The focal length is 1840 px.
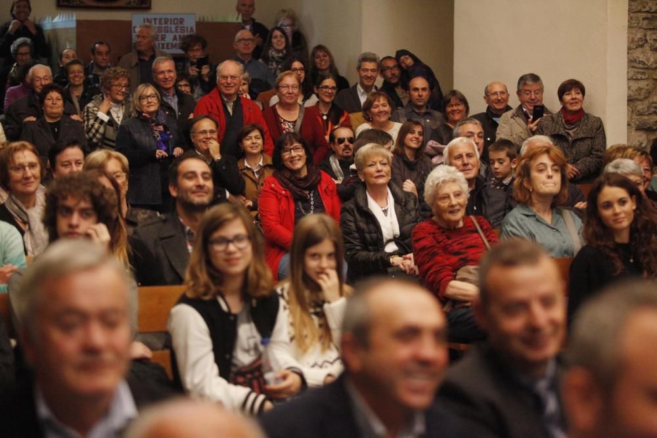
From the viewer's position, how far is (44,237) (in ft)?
29.2

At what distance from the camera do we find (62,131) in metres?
13.2

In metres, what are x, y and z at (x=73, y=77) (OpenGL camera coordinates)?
(-2.26, 1.25, -16.28)

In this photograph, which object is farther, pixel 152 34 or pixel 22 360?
pixel 152 34

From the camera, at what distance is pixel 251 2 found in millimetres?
20952

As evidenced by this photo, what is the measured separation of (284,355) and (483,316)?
6.08 feet

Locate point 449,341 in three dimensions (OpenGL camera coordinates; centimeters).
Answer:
(57, -58, -864)

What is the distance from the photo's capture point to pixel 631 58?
571 inches

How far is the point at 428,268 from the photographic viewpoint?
880cm

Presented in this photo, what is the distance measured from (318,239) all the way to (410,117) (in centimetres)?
823

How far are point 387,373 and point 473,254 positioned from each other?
16.4 ft

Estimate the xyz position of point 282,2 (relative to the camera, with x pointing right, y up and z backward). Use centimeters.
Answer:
(-59, 277, -2345)

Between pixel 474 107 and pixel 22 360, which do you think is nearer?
pixel 22 360

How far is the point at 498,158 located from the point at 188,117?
11.2 ft

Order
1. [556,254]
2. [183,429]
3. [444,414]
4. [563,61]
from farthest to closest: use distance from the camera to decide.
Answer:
[563,61] > [556,254] > [444,414] > [183,429]

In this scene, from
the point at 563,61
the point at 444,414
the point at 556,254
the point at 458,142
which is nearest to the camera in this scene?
the point at 444,414

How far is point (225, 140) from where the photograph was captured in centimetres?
1376

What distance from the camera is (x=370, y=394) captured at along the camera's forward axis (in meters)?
3.94

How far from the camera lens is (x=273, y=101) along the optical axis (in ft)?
52.4

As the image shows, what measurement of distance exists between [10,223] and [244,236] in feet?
9.23

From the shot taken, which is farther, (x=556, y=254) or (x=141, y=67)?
(x=141, y=67)

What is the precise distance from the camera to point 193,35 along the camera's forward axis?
18.0 metres

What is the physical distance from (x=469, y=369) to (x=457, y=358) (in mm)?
4519
